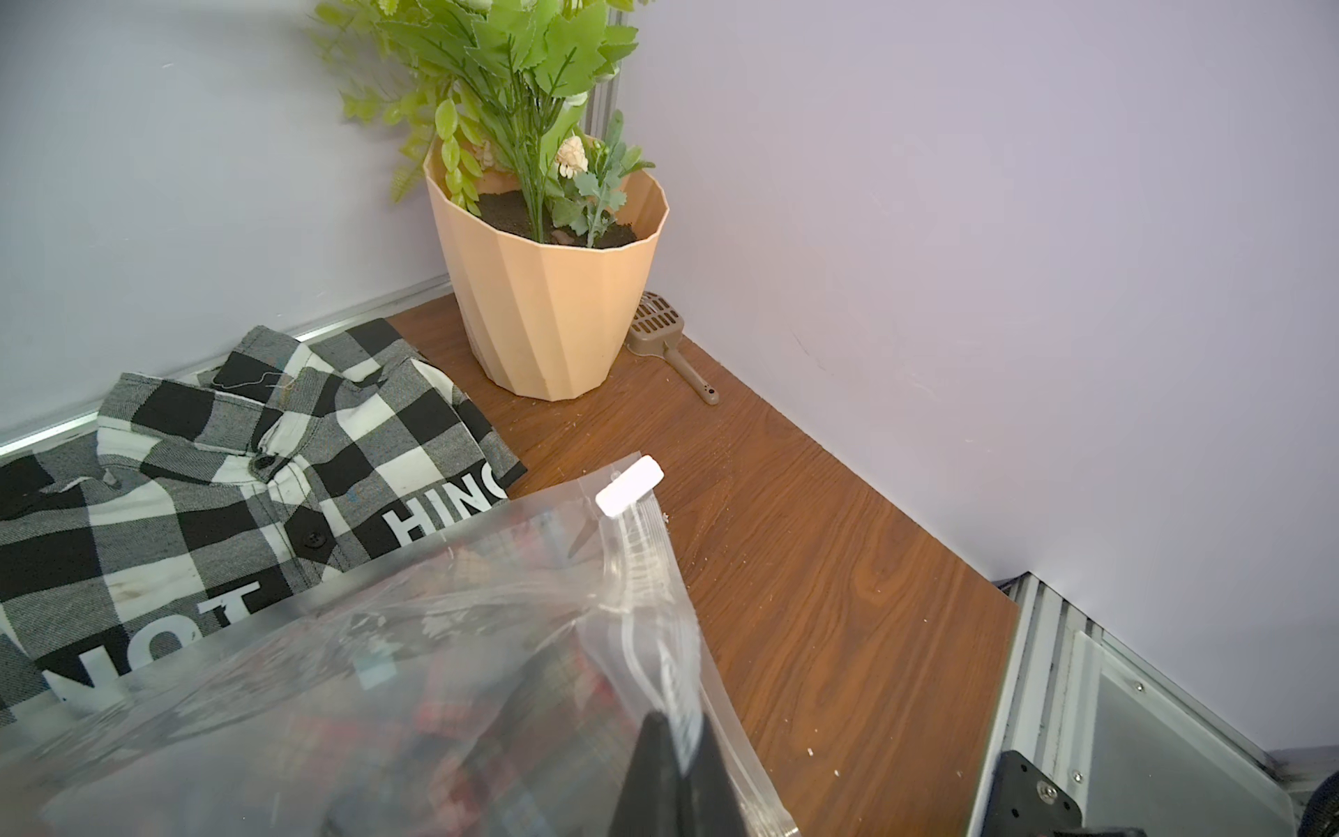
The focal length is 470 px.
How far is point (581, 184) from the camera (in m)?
0.392
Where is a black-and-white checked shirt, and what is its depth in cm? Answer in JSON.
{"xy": [240, 492], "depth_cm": 34.1}
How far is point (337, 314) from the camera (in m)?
0.478
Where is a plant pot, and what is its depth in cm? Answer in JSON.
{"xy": [551, 305], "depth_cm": 37.9}
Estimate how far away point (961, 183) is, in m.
0.387
